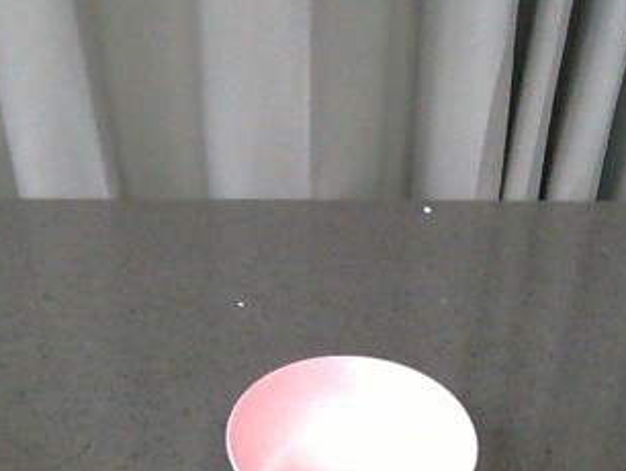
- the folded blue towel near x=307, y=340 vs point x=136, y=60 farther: No folded blue towel in this image
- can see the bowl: True
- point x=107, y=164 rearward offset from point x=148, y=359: 8.6 in
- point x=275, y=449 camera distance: 16.8 in
